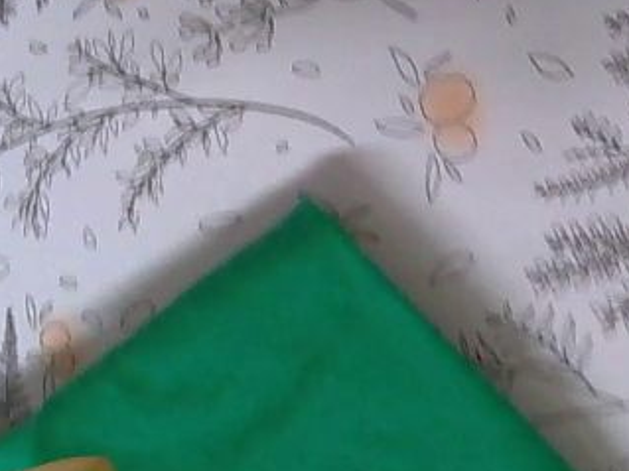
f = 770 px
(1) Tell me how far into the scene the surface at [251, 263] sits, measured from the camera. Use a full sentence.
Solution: The surface at [251, 263] has a depth from the camera of 18.0 cm.
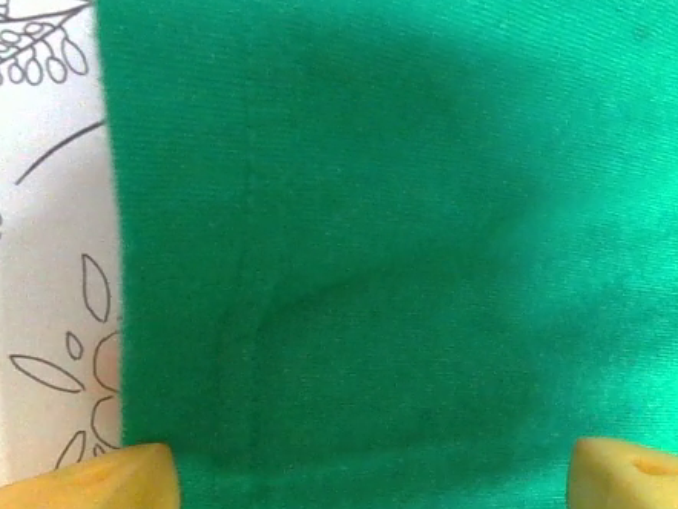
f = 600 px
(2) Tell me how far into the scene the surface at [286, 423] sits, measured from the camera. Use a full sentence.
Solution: The surface at [286, 423] has a depth from the camera of 9.6 cm.
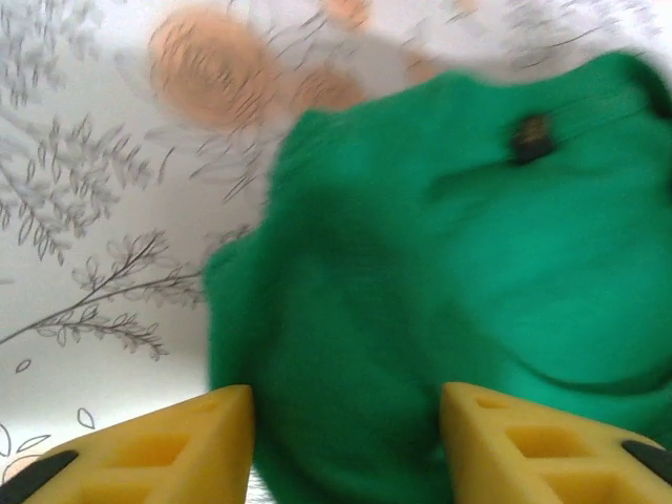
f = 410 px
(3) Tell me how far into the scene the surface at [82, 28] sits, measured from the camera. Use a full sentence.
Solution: The surface at [82, 28] has a depth from the camera of 11.8 cm.
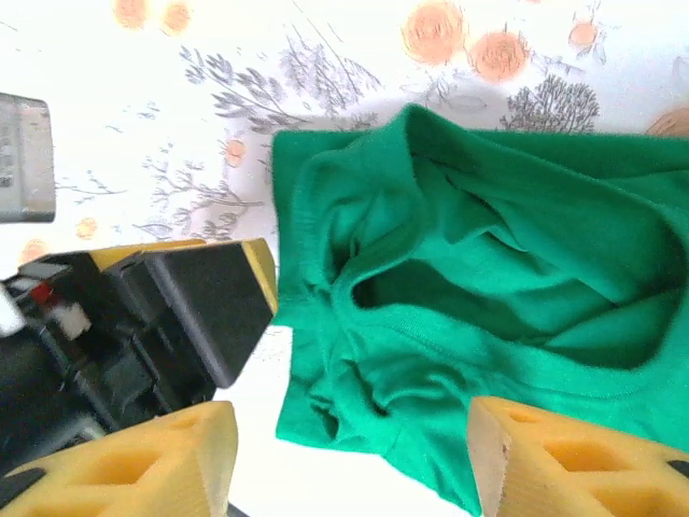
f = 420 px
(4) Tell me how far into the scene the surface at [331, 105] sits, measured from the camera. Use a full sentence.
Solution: The surface at [331, 105] has a depth from the camera of 25.7 cm.
